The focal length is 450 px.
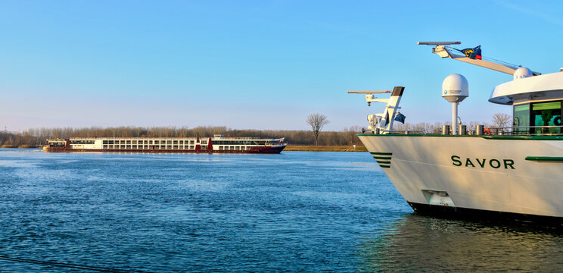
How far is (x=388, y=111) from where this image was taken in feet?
85.5

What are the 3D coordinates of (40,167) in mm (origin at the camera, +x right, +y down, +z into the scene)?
(-34962, 4556, 65000)

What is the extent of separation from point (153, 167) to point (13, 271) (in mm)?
55000

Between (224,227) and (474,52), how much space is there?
54.5ft

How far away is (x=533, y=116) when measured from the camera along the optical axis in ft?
65.9

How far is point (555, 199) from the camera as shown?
18031 mm

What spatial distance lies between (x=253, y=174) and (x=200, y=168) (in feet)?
49.4

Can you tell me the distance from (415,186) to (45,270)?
52.6 ft

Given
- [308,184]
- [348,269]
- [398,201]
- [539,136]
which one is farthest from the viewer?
[308,184]

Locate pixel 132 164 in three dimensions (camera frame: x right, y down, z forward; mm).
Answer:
(-26237, 4874, 79062)

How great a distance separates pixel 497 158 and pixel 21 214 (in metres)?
23.1

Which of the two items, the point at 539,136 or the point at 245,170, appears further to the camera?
the point at 245,170

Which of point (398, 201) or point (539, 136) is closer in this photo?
point (539, 136)

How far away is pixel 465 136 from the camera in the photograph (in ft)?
62.4

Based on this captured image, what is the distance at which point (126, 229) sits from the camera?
19906mm

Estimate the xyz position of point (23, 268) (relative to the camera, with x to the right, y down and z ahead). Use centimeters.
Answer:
(-783, 401, 1361)

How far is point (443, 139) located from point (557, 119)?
15.9ft

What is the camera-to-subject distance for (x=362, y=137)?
22.4 meters

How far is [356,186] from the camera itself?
4003cm

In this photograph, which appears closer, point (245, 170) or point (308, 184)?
point (308, 184)

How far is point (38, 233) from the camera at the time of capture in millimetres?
18656

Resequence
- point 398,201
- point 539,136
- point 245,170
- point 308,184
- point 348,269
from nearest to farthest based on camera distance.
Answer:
point 348,269 → point 539,136 → point 398,201 → point 308,184 → point 245,170

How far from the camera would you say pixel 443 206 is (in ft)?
70.0
